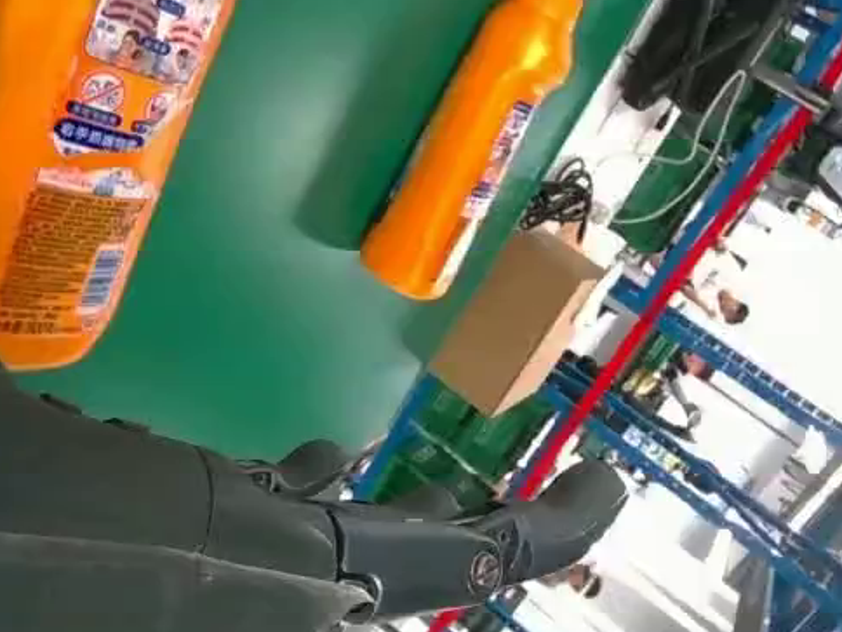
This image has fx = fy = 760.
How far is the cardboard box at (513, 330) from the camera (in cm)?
101.1
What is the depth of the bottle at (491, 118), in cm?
58.9
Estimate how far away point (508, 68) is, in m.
0.56
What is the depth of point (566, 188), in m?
0.99
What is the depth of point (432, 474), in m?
3.02
